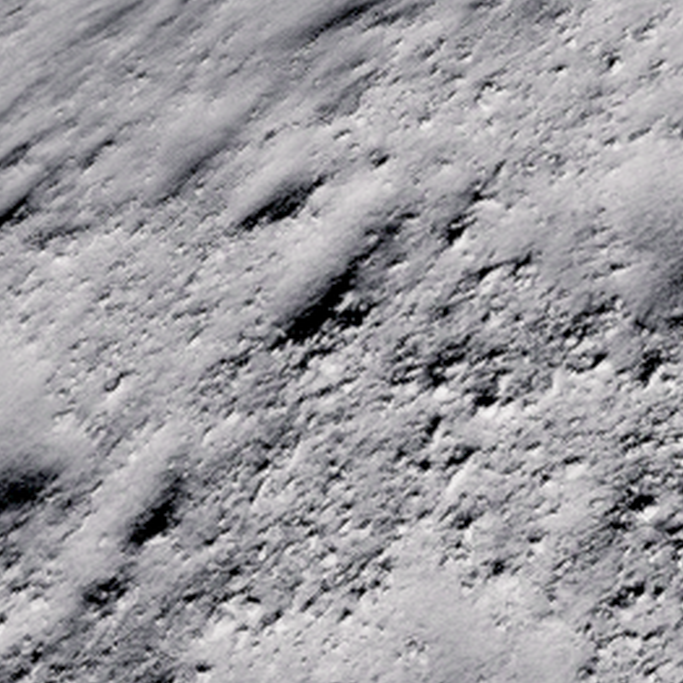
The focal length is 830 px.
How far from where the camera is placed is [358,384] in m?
4.34

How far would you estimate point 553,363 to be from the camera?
3701mm

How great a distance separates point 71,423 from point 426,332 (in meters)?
2.47

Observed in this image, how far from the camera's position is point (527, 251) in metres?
4.10

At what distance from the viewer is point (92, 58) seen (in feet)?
29.5

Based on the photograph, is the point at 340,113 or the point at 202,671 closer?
the point at 202,671

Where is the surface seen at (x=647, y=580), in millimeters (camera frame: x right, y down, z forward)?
(1141, 876, 3014)

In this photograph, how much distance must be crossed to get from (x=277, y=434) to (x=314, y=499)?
19.2 inches

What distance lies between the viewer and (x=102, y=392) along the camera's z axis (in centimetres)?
556

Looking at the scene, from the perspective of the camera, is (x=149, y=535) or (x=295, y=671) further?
(x=149, y=535)

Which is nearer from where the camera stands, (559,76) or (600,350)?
(600,350)

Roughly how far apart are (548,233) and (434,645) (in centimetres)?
197

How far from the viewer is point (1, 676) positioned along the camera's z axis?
4.80 m

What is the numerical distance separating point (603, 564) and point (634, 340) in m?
0.96

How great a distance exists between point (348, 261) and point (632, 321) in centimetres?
183

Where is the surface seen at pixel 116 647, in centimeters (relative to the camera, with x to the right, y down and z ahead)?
(-100, 142, 443)

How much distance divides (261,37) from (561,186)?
12.4 feet

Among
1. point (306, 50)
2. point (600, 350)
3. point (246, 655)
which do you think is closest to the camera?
point (600, 350)

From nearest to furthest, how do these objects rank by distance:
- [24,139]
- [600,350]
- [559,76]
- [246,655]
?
1. [600,350]
2. [246,655]
3. [559,76]
4. [24,139]

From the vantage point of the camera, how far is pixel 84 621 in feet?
15.2

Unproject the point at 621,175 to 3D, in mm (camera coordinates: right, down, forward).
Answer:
(1424, -840, 3979)

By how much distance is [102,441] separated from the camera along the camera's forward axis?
5.31 m

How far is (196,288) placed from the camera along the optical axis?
5568 mm
